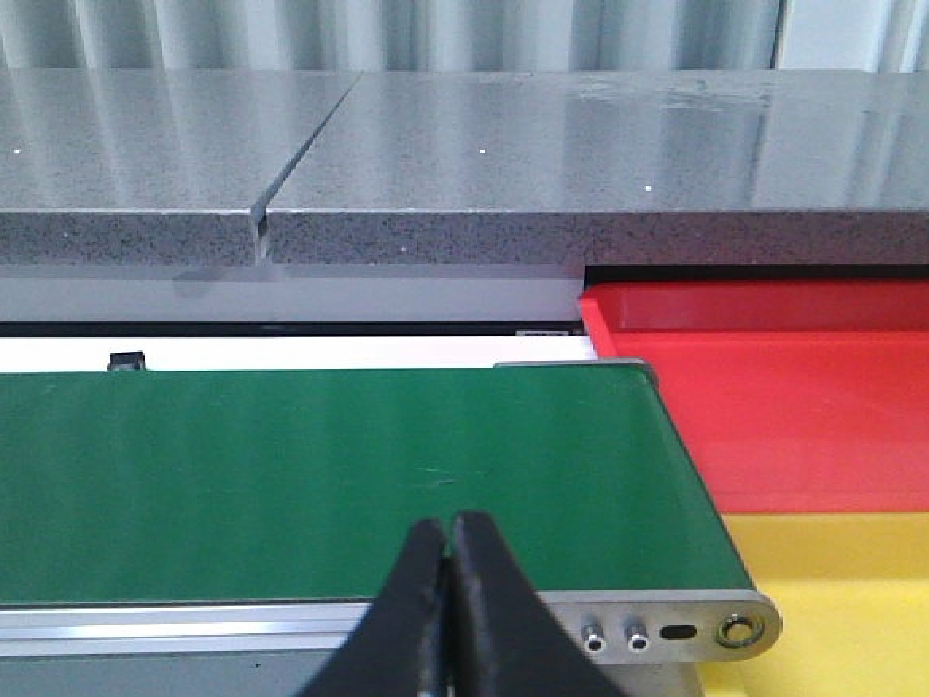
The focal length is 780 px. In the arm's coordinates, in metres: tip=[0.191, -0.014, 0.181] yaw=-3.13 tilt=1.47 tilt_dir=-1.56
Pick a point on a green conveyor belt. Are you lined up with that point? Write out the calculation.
Green conveyor belt: pixel (124, 486)
Spot straight below the gripper: below the picture
Error right in the picture ≈ -0.128 m
Error up in the picture ≈ 0.157 m
Picture right, in the arm's axes = (cos(yaw), sin(yaw)) = (cos(-3.13), sin(-3.13)) = (-1.000, -0.012)
Picture up, in the arm's axes = (-sin(yaw), cos(yaw)) = (0.012, -1.000)
Move = error right × picture right + error up × picture up = -0.128 × (-1.000, -0.012) + 0.157 × (0.012, -1.000) = (0.130, -0.155) m
Goal = tip + move = (0.191, -0.014) + (0.130, -0.155) = (0.321, -0.169) m
Distance to move = √(0.130² + (-0.155)²) = 0.202 m
Lined up (within 0.02 m)? 0.202 ≥ 0.02, so no
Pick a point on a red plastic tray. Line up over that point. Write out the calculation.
Red plastic tray: pixel (810, 393)
Spot straight below the gripper: below the picture
Error right in the picture ≈ 0.217 m
Error up in the picture ≈ 0.342 m
Picture right, in the arm's axes = (cos(yaw), sin(yaw)) = (cos(-3.13), sin(-3.13)) = (-1.000, -0.012)
Picture up, in the arm's axes = (-sin(yaw), cos(yaw)) = (0.012, -1.000)
Move = error right × picture right + error up × picture up = 0.217 × (-1.000, -0.012) + 0.342 × (0.012, -1.000) = (-0.213, -0.345) m
Goal = tip + move = (0.191, -0.014) + (-0.213, -0.345) = (-0.022, -0.359) m
Distance to move = √((-0.213)² + (-0.345)²) = 0.405 m
Lined up before the move (within 0.02 m)? 0.405 ≥ 0.02, so no
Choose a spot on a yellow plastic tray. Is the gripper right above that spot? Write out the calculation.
Yellow plastic tray: pixel (859, 677)
Spot straight below the gripper: below the picture
Error right in the picture ≈ 0.154 m
Error up in the picture ≈ 0.131 m
Picture right, in the arm's axes = (cos(yaw), sin(yaw)) = (cos(-3.13), sin(-3.13)) = (-1.000, -0.012)
Picture up, in the arm's axes = (-sin(yaw), cos(yaw)) = (0.012, -1.000)
Move = error right × picture right + error up × picture up = 0.154 × (-1.000, -0.012) + 0.131 × (0.012, -1.000) = (-0.152, -0.133) m
Goal = tip + move = (0.191, -0.014) + (-0.152, -0.133) = (0.039, -0.147) m
Distance to move = √((-0.152)² + (-0.133)²) = 0.202 m
Lined up (within 0.02 m)? 0.202 ≥ 0.02, so no
